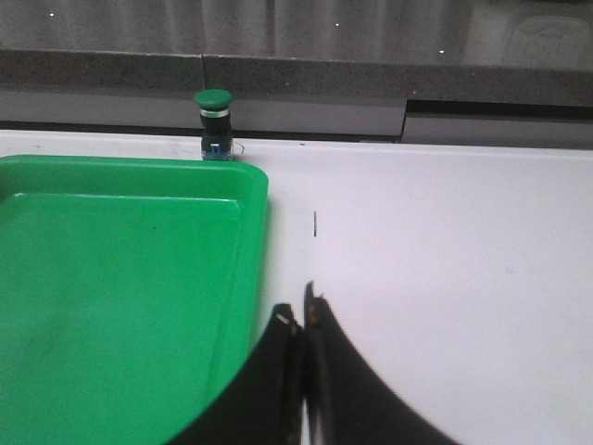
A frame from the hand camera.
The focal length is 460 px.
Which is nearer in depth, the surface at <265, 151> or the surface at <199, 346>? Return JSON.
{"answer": "surface at <199, 346>"}
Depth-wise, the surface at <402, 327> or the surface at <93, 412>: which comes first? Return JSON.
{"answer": "surface at <93, 412>"}
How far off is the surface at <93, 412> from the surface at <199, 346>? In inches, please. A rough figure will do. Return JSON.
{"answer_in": 3}
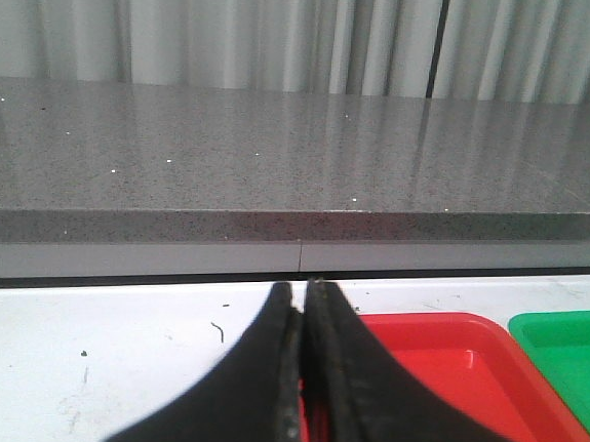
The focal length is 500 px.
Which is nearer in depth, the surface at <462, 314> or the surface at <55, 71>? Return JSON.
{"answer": "surface at <462, 314>"}
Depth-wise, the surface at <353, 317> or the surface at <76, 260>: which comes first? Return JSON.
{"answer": "surface at <353, 317>"}
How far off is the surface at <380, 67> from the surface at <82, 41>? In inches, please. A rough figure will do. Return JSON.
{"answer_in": 26}
